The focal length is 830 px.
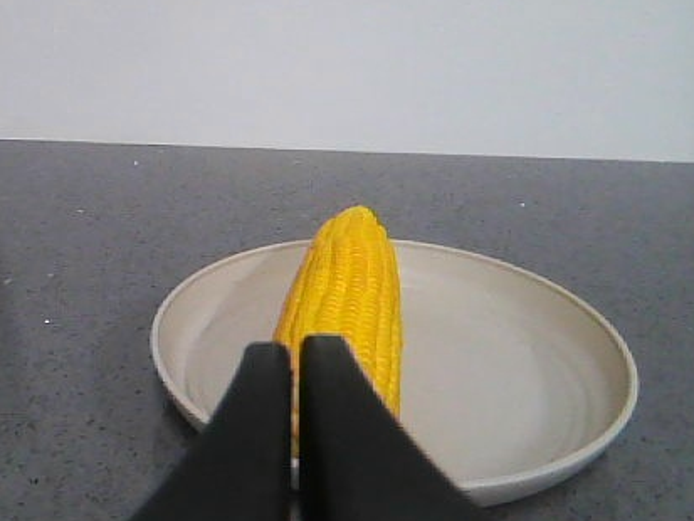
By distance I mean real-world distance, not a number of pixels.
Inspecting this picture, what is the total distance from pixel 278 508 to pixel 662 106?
0.671 m

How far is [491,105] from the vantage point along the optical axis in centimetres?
67.7

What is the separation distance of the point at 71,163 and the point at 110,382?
318 millimetres

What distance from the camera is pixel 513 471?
1.029ft

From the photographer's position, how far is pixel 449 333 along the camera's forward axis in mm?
397

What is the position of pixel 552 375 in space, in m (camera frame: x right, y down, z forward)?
(0.087, 0.048, 0.369)

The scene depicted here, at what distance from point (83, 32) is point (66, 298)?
302 mm

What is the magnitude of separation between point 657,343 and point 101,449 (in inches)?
10.36

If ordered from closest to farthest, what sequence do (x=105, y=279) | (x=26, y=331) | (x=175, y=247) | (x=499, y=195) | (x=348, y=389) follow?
(x=348, y=389), (x=26, y=331), (x=105, y=279), (x=175, y=247), (x=499, y=195)

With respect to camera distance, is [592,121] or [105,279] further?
[592,121]

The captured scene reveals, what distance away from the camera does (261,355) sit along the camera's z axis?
110 millimetres

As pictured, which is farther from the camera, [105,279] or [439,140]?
[439,140]

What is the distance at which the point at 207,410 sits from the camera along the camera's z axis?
32.4 centimetres

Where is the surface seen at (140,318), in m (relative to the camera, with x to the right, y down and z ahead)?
(-0.101, 0.029, 0.407)

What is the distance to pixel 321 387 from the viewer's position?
101 mm

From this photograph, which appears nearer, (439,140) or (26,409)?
(26,409)

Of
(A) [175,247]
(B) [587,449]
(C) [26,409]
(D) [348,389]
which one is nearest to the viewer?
(D) [348,389]

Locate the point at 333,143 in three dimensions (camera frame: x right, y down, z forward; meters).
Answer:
(-0.011, -0.097, 0.690)

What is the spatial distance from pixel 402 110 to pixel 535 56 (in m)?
0.111

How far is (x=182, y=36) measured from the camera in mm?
641

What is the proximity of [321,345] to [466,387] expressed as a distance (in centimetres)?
25.5

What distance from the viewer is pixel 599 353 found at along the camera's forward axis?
1.209 feet

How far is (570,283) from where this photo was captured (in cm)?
47.5
